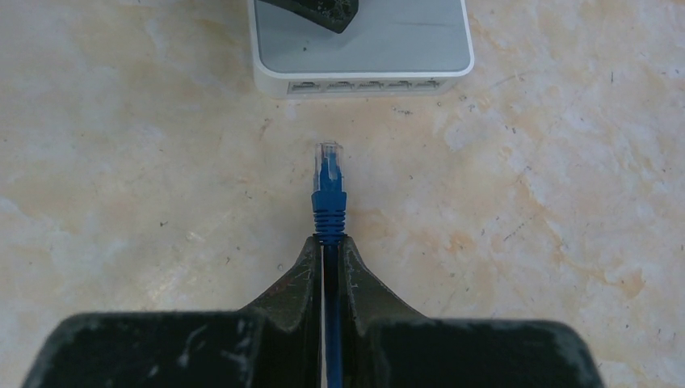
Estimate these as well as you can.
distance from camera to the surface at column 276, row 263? Depth: 6.1 inches.
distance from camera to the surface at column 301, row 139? Depth: 6.5 inches.
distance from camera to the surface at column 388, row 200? Depth: 6.7 inches.
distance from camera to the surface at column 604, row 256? Depth: 7.7 inches.
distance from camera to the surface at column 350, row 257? Depth: 4.6 inches.
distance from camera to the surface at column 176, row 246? Depth: 5.7 inches.
